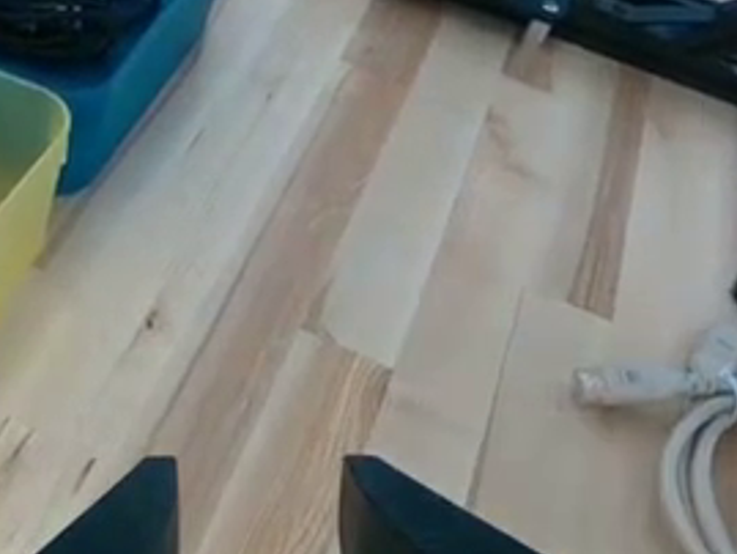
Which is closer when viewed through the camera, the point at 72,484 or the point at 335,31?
the point at 72,484

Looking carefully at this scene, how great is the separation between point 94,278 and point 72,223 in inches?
1.32

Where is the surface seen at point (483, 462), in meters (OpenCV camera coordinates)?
(0.045, 0.076, 0.375)

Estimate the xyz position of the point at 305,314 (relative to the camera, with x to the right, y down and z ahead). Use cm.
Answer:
(-3.0, 1.7, 39.8)

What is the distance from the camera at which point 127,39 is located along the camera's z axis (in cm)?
47.9

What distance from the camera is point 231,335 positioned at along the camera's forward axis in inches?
14.88

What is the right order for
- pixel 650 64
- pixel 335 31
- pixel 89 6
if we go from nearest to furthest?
pixel 89 6 → pixel 335 31 → pixel 650 64

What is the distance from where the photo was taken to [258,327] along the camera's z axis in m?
0.385

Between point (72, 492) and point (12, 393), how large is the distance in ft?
0.161

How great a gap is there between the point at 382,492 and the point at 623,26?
546mm

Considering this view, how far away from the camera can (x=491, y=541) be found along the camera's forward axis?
0.272ft

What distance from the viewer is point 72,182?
0.397 meters

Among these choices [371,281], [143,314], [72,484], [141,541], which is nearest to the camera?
[141,541]

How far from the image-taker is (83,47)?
450 millimetres

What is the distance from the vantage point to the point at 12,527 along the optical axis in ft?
0.963

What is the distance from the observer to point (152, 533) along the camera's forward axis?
0.258 feet

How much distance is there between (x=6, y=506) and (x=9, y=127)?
0.159 metres

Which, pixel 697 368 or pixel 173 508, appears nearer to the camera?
pixel 173 508

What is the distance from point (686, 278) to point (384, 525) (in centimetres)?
42.8

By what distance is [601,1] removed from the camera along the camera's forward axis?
0.601 metres

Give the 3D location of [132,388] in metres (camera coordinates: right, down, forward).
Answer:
(-0.095, 0.045, 0.347)

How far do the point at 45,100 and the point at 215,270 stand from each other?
0.347ft

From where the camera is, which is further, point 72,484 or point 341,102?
point 341,102
